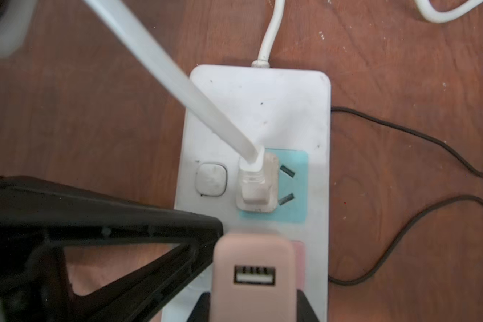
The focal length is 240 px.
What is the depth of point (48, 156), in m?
0.156
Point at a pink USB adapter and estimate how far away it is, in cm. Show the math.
Pixel: (253, 274)
Edge pixels: (209, 309), (296, 311)
Size in pixels = √((296 − 209)² + (311 − 309)²) = 87 px
Real size ≈ 2.5 cm
Distance = focal length × real size / size in pixels = 240 × 2.5 / 87 = 6.9 cm
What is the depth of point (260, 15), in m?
0.173
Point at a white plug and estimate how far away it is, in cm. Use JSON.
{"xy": [255, 183], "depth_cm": 10.3}
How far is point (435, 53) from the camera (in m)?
0.170
